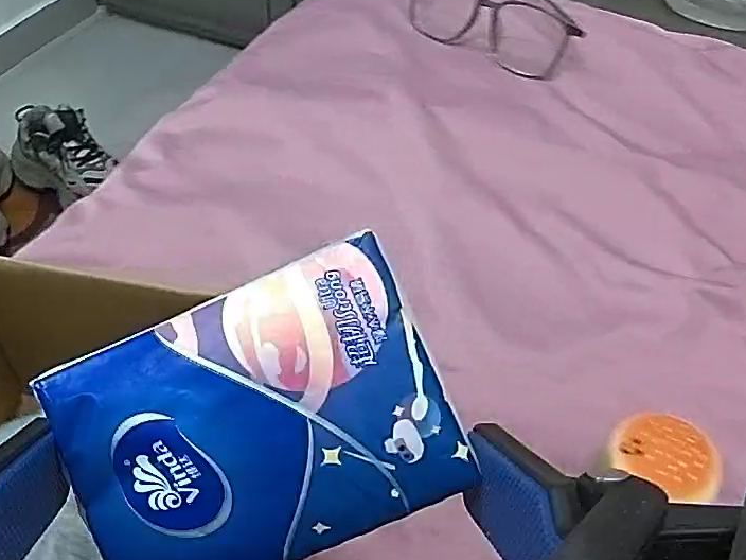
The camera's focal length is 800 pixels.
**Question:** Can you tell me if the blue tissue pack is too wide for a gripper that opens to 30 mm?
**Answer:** yes

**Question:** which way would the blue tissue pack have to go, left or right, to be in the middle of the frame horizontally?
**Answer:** right

